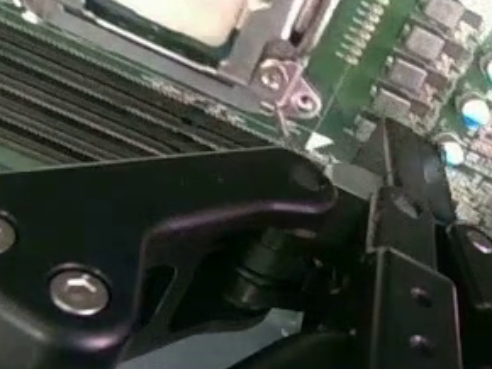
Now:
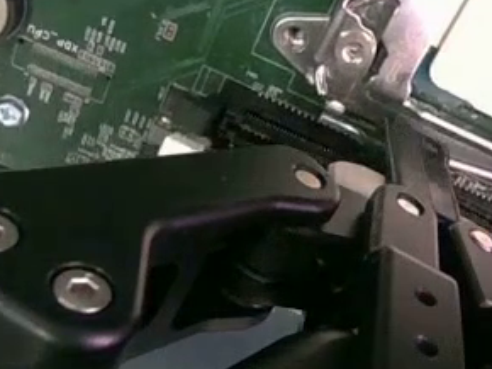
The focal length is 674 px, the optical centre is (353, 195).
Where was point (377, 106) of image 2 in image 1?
[62, 15]
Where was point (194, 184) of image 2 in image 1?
on the gripper
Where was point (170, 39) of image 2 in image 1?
out of view
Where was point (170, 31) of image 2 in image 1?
out of view
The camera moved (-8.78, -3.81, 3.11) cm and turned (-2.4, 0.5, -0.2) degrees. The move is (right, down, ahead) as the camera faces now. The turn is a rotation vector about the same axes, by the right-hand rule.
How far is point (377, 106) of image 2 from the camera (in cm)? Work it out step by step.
In image 1: (62, 15)
Lens distortion: small
Corrected for the turn = (62, 15) rotated by (2.4, -0.5, 0.2) degrees = (52, -17)
Disparity in x = 52 − 377 = -325 px
Pixels from centre = 52 − 353 = -301 px
Depth = (focal length × move right − pixels from centre × move ahead) / disparity = (674 × (-8.78) − (-301) × 3.11) / (-325) = (-5917.72 − (-936.11)) / (-325) = -4981.61 / (-325) = 15.3 cm
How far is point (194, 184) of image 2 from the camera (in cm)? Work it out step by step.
In image 1: it moves with the camera, so can't triangulate
Depth by eye ≈ 9.5 cm
